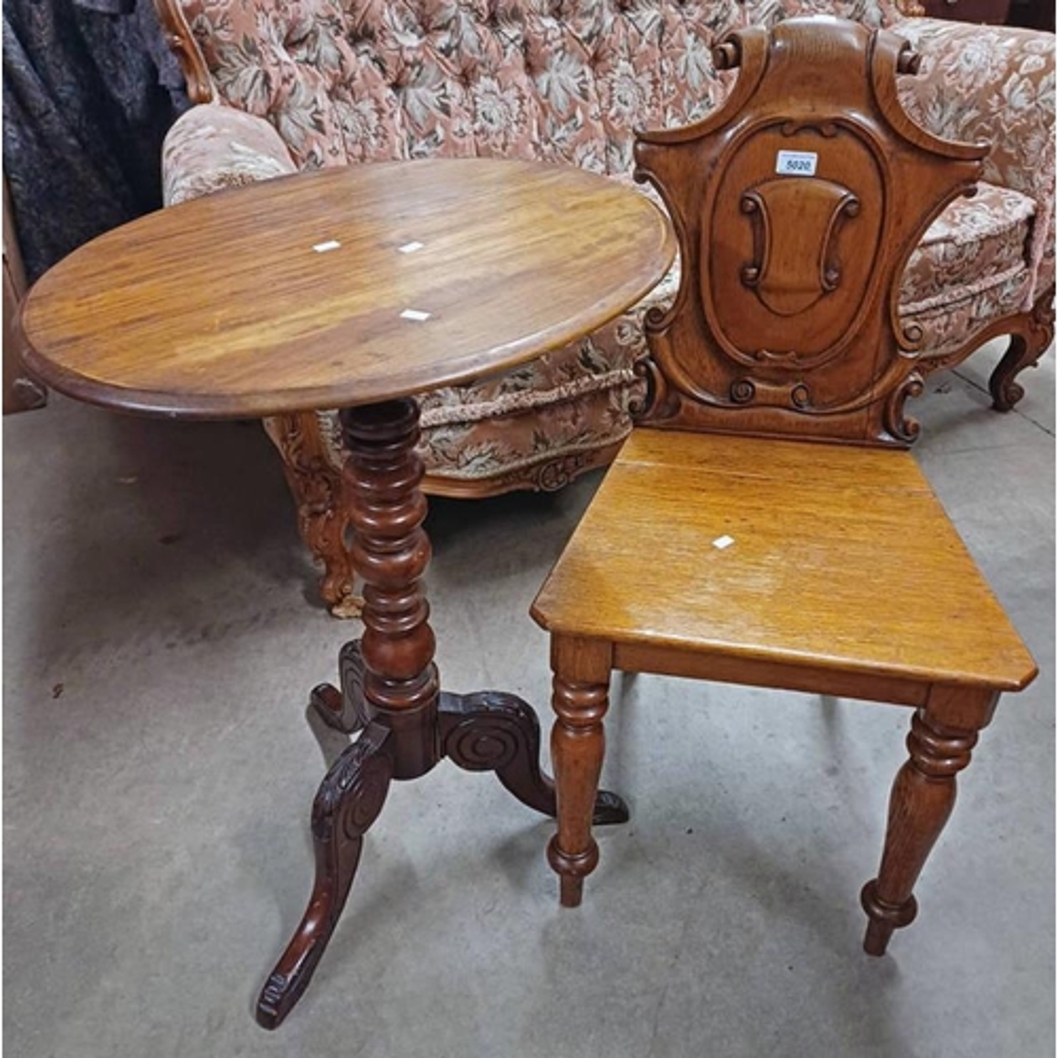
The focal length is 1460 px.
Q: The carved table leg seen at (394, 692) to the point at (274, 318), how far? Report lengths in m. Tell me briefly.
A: Around 0.43 metres.
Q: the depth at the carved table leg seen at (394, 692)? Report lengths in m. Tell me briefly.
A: About 1.42 metres from the camera.
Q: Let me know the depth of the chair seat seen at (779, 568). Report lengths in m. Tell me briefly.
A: 1.35 metres, roughly.
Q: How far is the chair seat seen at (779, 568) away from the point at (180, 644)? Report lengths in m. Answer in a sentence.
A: That's roughly 0.85 metres.
